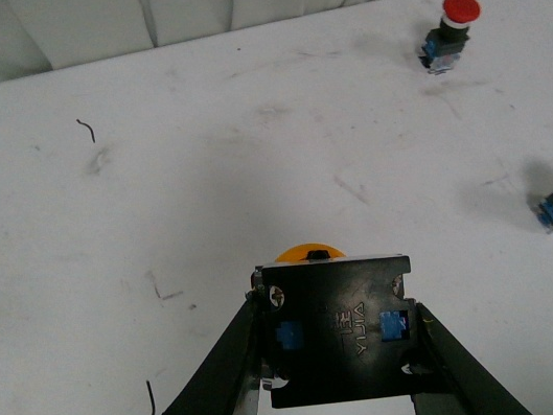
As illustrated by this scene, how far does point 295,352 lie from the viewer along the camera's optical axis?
0.085m

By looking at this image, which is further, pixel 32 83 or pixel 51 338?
pixel 32 83

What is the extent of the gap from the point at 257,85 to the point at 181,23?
0.332 ft

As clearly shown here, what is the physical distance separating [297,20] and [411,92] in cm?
16.0

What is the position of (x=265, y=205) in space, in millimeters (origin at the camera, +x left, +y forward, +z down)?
(10, 382, -2)

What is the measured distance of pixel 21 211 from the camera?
1.217 ft

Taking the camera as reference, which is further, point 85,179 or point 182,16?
point 182,16

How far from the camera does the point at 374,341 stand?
0.282ft

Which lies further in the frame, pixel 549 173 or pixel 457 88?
pixel 457 88

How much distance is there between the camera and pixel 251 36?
477mm

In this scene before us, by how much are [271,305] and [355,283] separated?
0.061 feet

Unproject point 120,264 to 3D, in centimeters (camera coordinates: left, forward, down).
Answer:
(13.0, 35.2, 4.8)

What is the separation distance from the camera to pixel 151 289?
1.125 ft

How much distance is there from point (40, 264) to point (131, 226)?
3.07 inches

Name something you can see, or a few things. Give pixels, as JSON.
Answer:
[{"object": "yellow cap", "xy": [296, 253]}]

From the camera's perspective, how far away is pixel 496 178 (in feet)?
1.316

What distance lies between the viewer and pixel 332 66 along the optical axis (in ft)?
1.510

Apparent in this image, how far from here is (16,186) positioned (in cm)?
38.2
